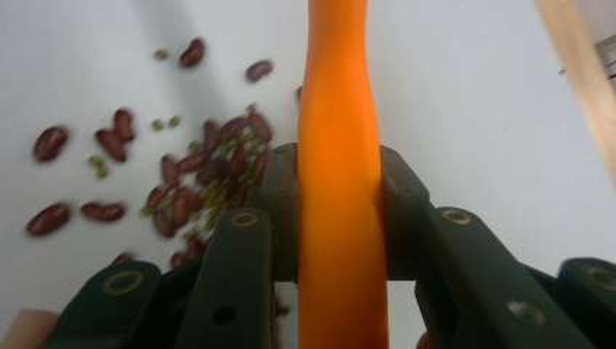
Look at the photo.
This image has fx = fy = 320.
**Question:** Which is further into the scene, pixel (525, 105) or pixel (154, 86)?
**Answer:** pixel (525, 105)

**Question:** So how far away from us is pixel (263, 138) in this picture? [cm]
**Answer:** 16.0 centimetres

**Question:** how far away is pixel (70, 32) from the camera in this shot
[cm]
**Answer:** 13.8 centimetres

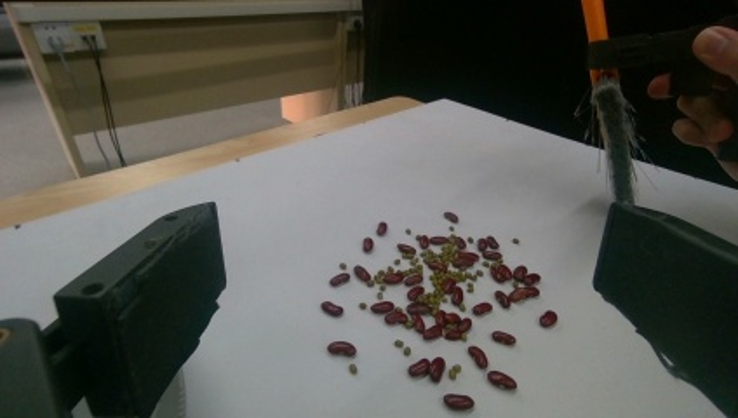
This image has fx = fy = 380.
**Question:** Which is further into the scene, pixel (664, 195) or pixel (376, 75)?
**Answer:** pixel (376, 75)

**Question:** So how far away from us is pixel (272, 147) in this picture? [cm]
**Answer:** 50.6 centimetres

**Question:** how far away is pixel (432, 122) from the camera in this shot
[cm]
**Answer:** 57.9 centimetres

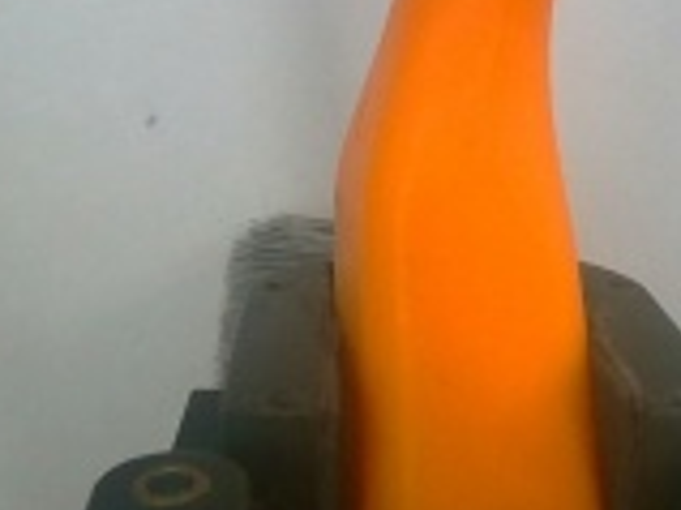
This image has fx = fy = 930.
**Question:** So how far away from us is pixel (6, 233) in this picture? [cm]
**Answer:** 15.8 centimetres

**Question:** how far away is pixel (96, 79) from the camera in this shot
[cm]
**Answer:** 16.8 centimetres

